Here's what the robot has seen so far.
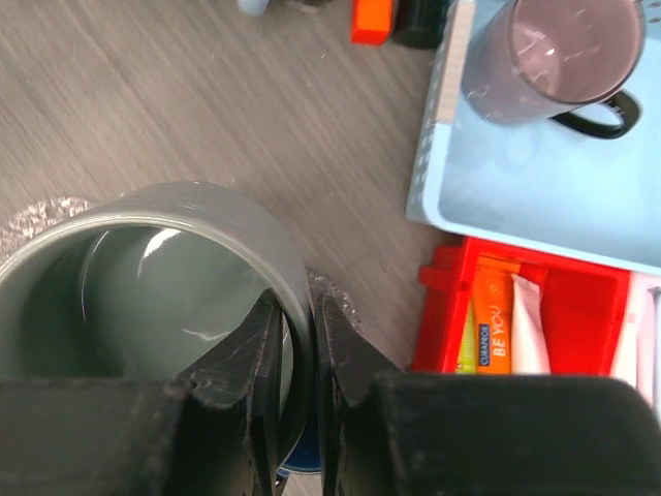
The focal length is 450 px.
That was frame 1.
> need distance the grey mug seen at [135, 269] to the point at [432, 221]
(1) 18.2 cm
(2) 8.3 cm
1
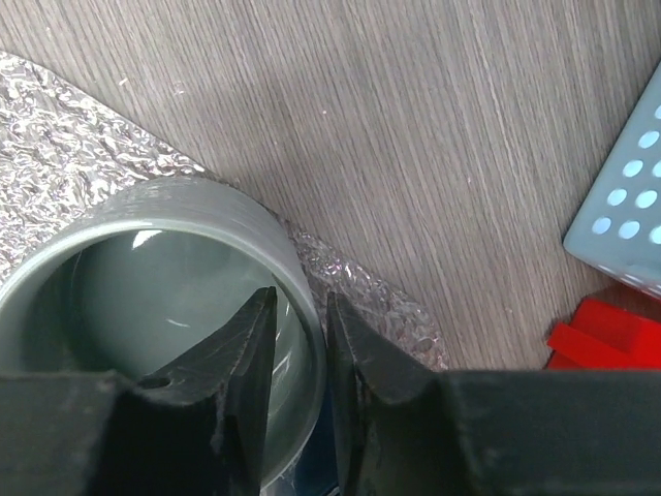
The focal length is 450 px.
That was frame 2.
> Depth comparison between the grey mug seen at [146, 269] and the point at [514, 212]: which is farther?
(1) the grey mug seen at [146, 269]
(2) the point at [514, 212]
2
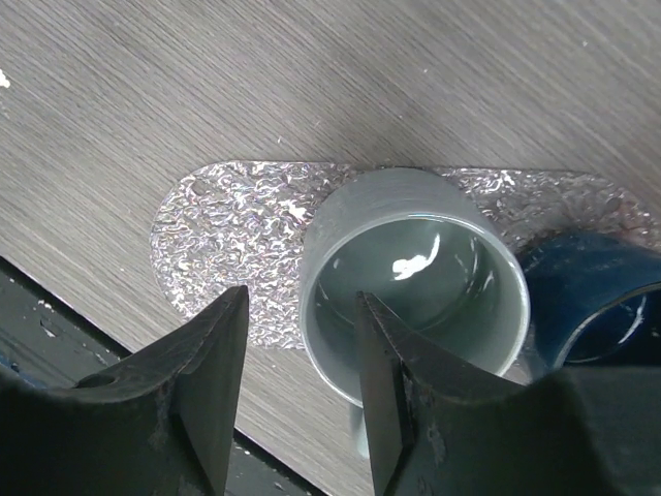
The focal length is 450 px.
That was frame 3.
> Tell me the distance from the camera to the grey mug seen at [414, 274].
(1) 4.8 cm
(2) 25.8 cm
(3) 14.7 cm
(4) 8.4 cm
2
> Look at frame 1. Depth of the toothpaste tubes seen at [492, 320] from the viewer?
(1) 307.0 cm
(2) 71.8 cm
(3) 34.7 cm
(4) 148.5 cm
3
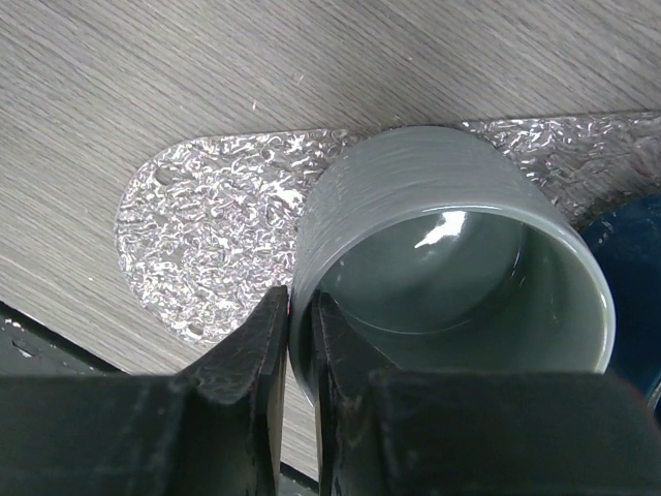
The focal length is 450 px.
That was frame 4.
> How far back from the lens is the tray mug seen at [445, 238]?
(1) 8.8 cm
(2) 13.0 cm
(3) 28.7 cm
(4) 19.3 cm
4
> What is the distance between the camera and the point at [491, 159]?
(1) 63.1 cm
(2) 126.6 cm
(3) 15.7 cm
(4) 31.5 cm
3
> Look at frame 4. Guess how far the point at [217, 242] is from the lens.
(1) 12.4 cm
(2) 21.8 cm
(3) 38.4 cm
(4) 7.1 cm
2
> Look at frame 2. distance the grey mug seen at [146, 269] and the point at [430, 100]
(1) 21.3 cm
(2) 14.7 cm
2
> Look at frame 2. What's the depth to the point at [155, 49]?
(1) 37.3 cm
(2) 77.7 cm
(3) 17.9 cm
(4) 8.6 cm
3
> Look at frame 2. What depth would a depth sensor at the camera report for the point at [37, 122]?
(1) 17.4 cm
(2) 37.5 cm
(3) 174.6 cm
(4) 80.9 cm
1
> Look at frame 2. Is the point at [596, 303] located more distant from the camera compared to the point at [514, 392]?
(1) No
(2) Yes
2
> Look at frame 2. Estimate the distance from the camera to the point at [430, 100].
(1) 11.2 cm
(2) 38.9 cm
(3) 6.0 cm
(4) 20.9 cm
4
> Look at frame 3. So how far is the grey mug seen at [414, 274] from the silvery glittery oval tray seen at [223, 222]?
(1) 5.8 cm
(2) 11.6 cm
2
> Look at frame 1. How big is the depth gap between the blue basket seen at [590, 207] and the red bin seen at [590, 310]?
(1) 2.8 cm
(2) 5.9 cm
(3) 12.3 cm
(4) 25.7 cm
2
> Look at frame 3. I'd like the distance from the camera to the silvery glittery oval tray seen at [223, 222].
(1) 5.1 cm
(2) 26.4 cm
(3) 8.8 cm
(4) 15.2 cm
2
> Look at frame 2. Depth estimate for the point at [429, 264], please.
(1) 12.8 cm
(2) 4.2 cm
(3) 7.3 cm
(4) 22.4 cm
4
